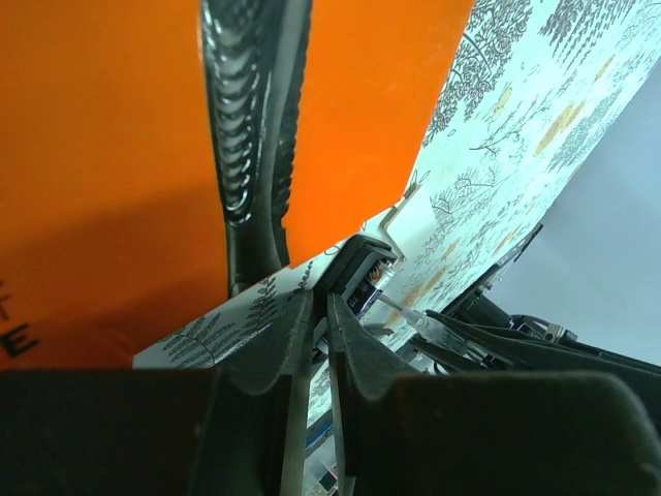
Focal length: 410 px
Q: How far is point (x=289, y=345) from me, looking through this camera?
A: 93 mm
B: 51 mm
A: A
Q: Checking: how far is point (x=354, y=383) from my camera right now?
A: 67 mm
B: 102 mm
A: A
Q: Tell me how far into the scene point (x=259, y=60) sits, measured from the camera.
A: 22 mm
B: 93 mm
C: 45 mm
D: 11 mm
A: C
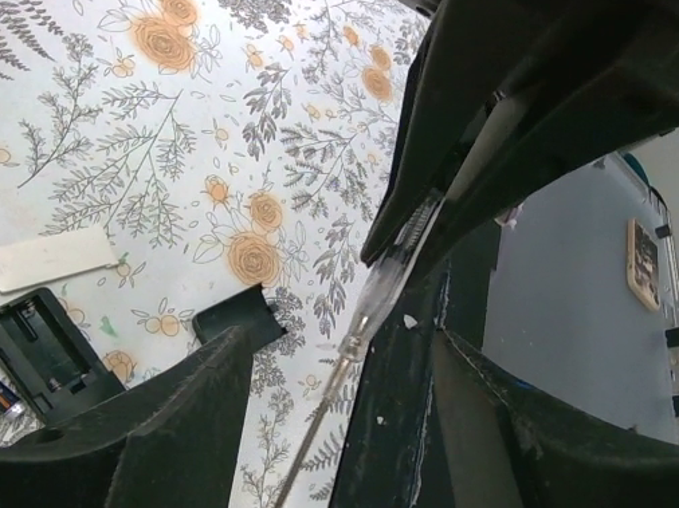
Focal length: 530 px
Q: How far is point (x=463, y=221) from me, looking through this camera?
A: 359 mm
B: 164 mm
C: 75 mm
A: B
Q: Checking: how far is point (x=569, y=489) from my camera right now?
A: 98 mm
B: 57 mm
A: B
Q: Tell me how far into the scene point (x=188, y=401) sits, measured from the camera.
A: 91 mm
B: 158 mm
C: 53 mm
A: A
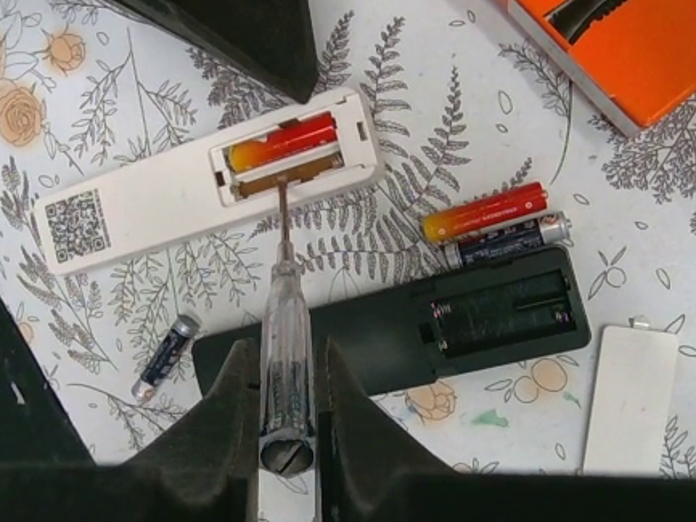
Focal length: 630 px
Q: How far is point (x=198, y=40) from me, looking through this camera?
A: 257 mm
B: 181 mm
A: B
Q: Checking: how far is point (x=455, y=219) from my camera right now?
A: 399 mm
B: 229 mm
A: B
Q: Tell me how far into the scene point (x=402, y=16) sits, measured from the camera.
A: 409 mm
B: 239 mm
C: 1193 mm
D: 698 mm
A: B
